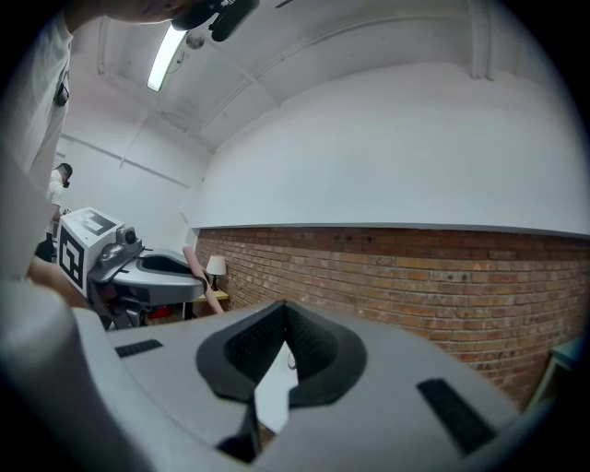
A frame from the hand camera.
Q1. what is distance of the toothbrush near (199,268) to the camera
(in cm) Answer in a sentence.
A1. The depth of the toothbrush near (199,268) is 15.3 centimeters.

Q2. Between pixel (284,242) and pixel (202,155), how much farther out is the latter? (in cm) Answer in a sentence.
A2. Along the optical axis, pixel (202,155) is offset behind pixel (284,242) by 108.9 centimeters.

Q3. What depth does the camera see pixel (342,154) at? (in cm) Answer in a sentence.
A3. From the lens, pixel (342,154) is about 76.7 centimeters away.

